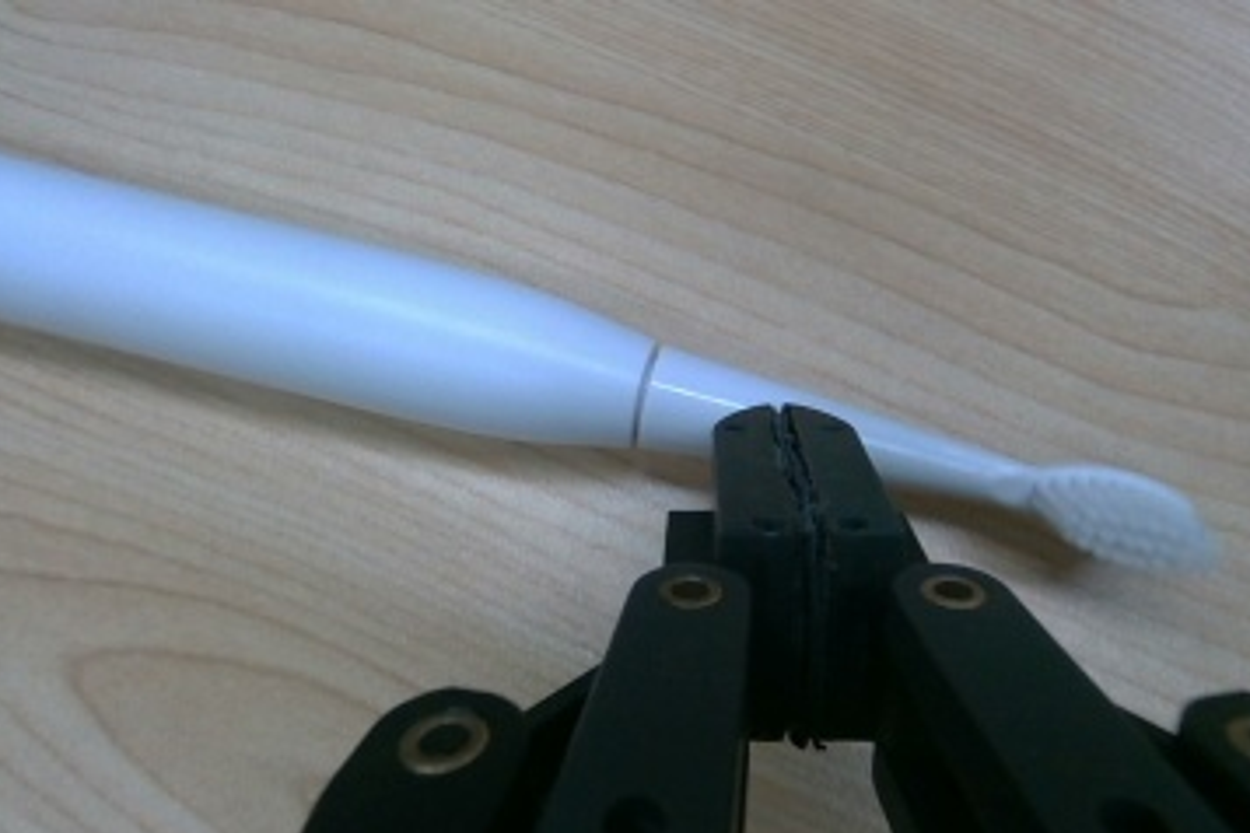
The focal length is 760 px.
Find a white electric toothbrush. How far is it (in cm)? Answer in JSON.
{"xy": [264, 302], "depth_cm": 11.0}
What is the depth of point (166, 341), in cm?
11.3
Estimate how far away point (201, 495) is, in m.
0.119
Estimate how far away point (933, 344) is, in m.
0.131
